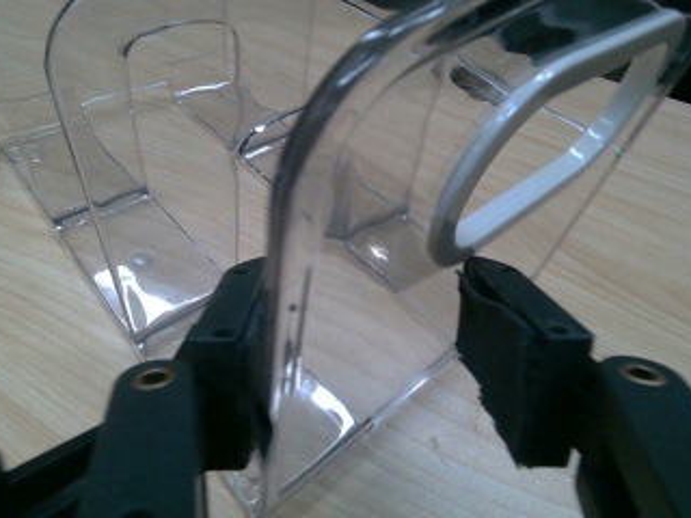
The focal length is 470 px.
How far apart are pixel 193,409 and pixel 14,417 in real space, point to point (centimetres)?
13.4 cm.

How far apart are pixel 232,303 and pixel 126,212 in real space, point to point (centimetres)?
17.2 cm.

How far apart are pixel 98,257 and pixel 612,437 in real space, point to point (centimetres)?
20.2 cm.

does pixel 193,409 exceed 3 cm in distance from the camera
Yes.

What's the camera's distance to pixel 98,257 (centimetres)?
20.2 cm.

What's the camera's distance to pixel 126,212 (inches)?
8.8 in.

